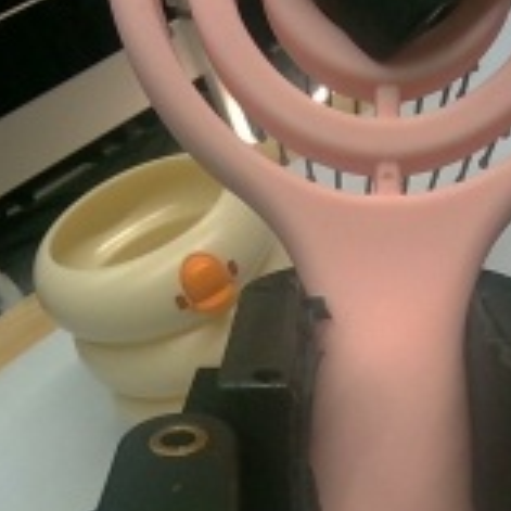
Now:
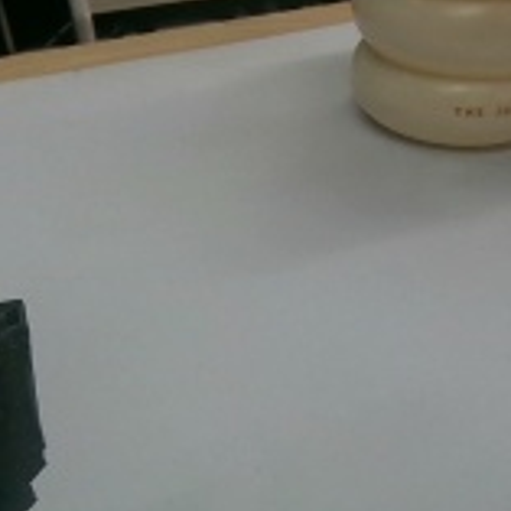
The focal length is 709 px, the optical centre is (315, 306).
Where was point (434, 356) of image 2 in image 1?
out of view
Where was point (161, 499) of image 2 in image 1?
out of view
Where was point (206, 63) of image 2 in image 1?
[0, 396]
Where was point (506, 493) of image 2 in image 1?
out of view
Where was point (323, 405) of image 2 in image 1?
out of view
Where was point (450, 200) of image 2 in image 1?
out of view
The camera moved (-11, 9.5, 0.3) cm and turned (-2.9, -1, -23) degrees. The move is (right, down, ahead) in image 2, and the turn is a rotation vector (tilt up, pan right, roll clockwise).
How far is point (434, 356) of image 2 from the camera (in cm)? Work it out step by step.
In image 1: out of view, so can't triangulate
Depth by eye ≈ 21.6 cm
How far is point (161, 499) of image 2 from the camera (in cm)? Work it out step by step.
In image 1: out of view, so can't triangulate
Depth by eye ≈ 17.8 cm
